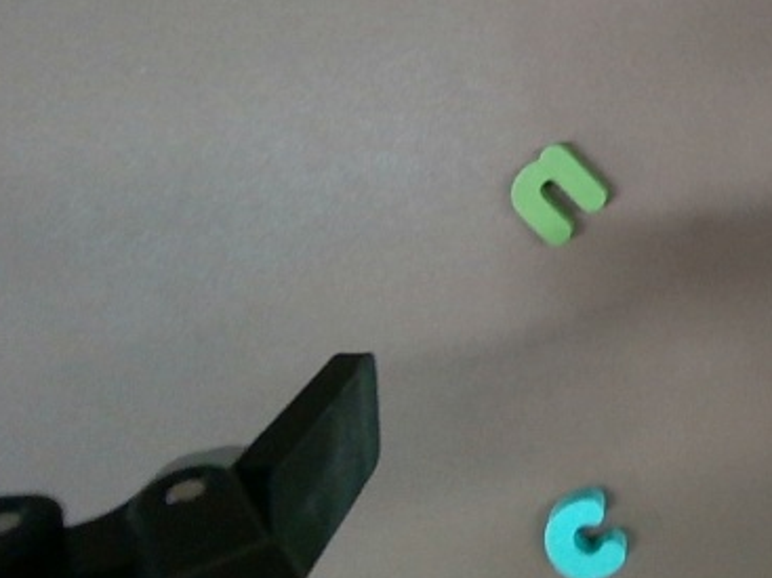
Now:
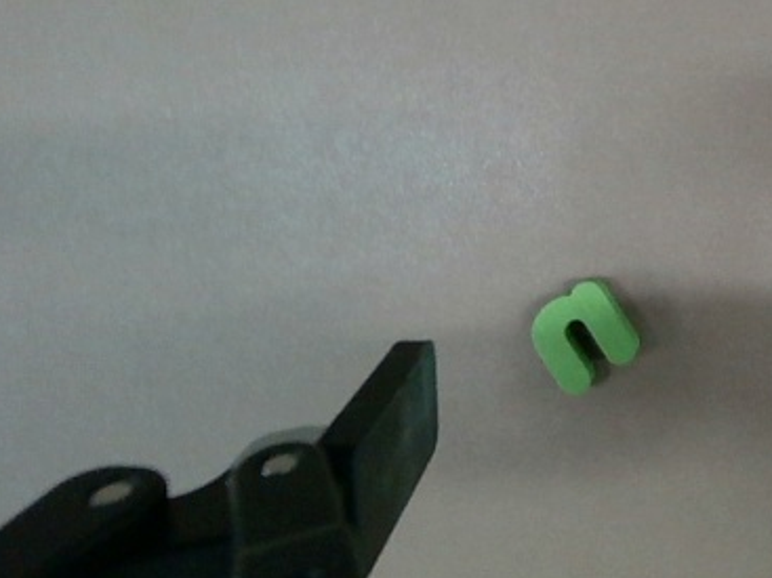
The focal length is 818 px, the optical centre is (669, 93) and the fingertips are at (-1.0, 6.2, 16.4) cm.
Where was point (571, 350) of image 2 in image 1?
[549, 207]
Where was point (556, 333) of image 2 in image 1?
[533, 194]
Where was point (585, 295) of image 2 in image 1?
[553, 158]
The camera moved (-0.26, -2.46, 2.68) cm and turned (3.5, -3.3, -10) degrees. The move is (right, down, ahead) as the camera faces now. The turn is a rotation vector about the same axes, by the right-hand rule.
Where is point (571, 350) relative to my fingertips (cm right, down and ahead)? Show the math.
In image 1: (549, 207)
Lens distortion: small
With the camera's turn undone = (549, 207) rotated by (-3.5, 3.3, 10) degrees = (573, 239)
Disparity in y = 239 − 350 = -111 px
Pixels from centre = 239 − 93 = 146 px
Depth = (focal length × move down − pixels from centre × move ahead) ÷ disparity = (818 × (-2.46) − 146 × 2.68) ÷ (-111) = (-2012.28 − 391.28) ÷ (-111) = -2403.56 ÷ (-111) = 21.7 cm
Right of the camera = (x − centre x) × depth ÷ focal length = (571 − 669) × 21.7 ÷ 818 = -2.6 cm
Down from the camera = (y − centre y) × depth ÷ focal length = (350 − 93) × 21.7 ÷ 818 = 6.8 cm
From the fingertips = (right, down, depth) − fingertips = (-2.6, 6.8, 21.7) − (-1.0, 6.2, 16.4) = (-1.6, 0.6, 5.3) cm
Between the fingers? no
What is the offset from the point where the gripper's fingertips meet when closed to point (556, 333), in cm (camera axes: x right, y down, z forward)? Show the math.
In image 1: (533, 194)
Lens distortion: small
With the camera's turn undone = (533, 194) rotated by (-3.5, 3.3, 10) degrees = (560, 223)
Disparity in y = 223 − 333 = -110 px
Pixels from centre = 223 − 93 = 130 px
Depth = (focal length × move down − pixels from centre × move ahead) ÷ disparity = (818 × (-2.46) − 130 × 2.68) ÷ (-110) = (-2012.28 − 348.4) ÷ (-110) = -2360.68 ÷ (-110) = 21.5 cm
Right of the camera = (x − centre x) × depth ÷ focal length = (556 − 669) × 21.5 ÷ 818 = -3.0 cm
Down from the camera = (y − centre y) × depth ÷ focal length = (333 − 93) × 21.5 ÷ 818 = 6.3 cm
From the fingertips = (right, down, depth) − fingertips = (-3.0, 6.3, 21.5) − (-1.0, 6.2, 16.4) = (-2.0, 0.1, 5.1) cm
Between the fingers? no
